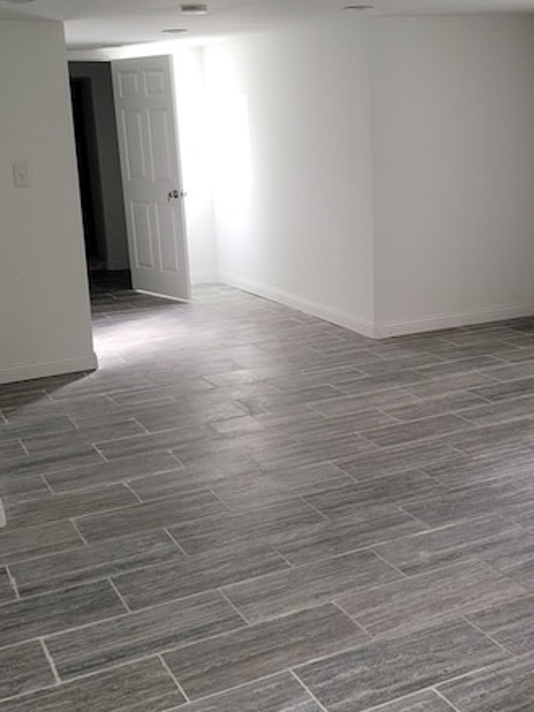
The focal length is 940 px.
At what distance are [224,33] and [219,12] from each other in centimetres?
178

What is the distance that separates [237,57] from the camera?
830 cm

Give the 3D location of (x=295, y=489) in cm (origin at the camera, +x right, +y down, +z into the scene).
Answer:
(13, 61, 434)

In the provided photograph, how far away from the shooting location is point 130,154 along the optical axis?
8828mm

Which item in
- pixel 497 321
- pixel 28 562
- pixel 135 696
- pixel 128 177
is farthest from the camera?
pixel 128 177

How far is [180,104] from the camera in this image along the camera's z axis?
357 inches

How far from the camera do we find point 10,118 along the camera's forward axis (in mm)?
6028

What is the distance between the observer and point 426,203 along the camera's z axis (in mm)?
6801

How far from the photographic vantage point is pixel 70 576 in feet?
12.1

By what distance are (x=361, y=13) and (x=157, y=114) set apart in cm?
263

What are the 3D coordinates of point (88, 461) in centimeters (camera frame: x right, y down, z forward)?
(-89, 54, 485)

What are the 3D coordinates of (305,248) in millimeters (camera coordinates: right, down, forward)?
(319, -876, 7737)

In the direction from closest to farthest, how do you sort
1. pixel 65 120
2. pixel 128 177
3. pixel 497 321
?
pixel 65 120, pixel 497 321, pixel 128 177

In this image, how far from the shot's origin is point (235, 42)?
824 centimetres

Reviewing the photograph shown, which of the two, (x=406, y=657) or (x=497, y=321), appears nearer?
(x=406, y=657)

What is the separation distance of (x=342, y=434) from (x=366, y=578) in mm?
1584

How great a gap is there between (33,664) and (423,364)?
3677 millimetres

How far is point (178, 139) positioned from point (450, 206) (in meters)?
2.44

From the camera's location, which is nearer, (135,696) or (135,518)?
(135,696)

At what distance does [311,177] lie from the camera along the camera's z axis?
24.2 ft

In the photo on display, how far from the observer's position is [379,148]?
258 inches

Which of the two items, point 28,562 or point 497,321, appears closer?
point 28,562

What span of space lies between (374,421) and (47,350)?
2397 millimetres
